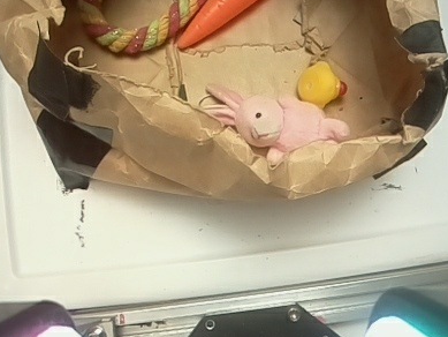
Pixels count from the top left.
Edge to edge, how wide is the yellow duck at [318, 87]? No need to be exact.
3cm
